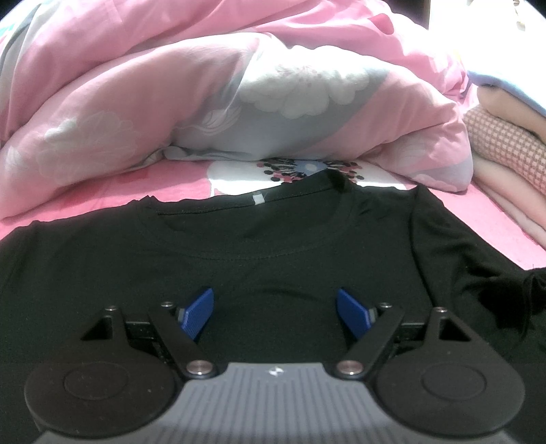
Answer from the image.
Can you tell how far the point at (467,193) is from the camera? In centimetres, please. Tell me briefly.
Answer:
Seen from the camera, the point at (467,193) lies at a depth of 31.8cm.
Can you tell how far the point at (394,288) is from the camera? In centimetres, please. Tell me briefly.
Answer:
Seen from the camera, the point at (394,288) lies at a depth of 15.7cm.
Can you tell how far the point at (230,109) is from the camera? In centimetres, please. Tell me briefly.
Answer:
Seen from the camera, the point at (230,109) lies at a depth of 22.7cm.
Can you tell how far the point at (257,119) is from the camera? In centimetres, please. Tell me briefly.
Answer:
Seen from the camera, the point at (257,119) lies at a depth of 24.1cm.
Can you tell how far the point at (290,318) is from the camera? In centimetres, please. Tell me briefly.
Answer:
Seen from the camera, the point at (290,318) lies at a depth of 13.8cm.
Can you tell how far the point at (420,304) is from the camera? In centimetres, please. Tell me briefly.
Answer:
Seen from the camera, the point at (420,304) lies at a depth of 14.5cm.
